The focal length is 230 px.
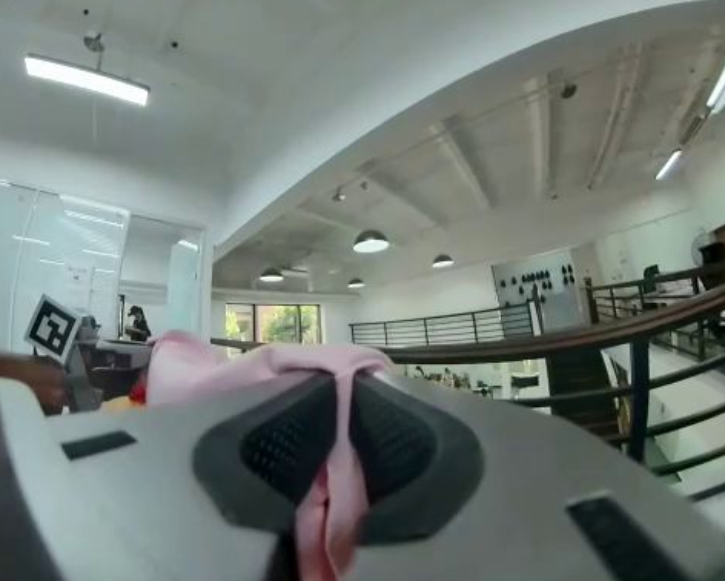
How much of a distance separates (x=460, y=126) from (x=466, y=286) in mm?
4747

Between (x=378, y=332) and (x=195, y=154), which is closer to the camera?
(x=195, y=154)

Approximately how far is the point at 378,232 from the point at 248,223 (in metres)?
1.916

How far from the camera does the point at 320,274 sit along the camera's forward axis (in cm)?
672.4

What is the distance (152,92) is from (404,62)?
3.029 metres

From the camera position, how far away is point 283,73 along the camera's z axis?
1.895m

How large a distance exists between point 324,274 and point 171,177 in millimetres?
4917

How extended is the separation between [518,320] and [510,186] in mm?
4037

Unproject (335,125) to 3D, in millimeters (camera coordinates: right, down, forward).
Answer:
(-180, -1188, 1405)

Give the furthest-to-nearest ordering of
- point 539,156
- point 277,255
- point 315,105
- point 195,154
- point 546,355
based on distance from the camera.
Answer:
point 277,255 > point 539,156 > point 195,154 > point 315,105 > point 546,355

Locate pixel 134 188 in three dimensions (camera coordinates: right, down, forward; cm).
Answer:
(-283.1, -116.3, 191.1)

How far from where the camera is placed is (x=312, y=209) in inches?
199.58

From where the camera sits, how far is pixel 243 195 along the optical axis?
234.6 cm

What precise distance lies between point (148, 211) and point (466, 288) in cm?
753.8

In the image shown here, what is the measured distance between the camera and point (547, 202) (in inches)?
212.18

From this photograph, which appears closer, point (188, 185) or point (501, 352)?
point (501, 352)

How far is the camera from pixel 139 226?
207.5 cm

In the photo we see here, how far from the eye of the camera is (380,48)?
3.875ft

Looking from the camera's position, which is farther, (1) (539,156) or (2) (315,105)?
(1) (539,156)

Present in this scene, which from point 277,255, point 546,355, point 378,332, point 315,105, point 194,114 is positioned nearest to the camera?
point 546,355

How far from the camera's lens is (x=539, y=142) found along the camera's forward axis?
3.209 metres

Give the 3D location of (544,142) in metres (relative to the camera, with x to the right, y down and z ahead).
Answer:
(3.459, -2.563, 3.165)

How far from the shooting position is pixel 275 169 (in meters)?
1.884
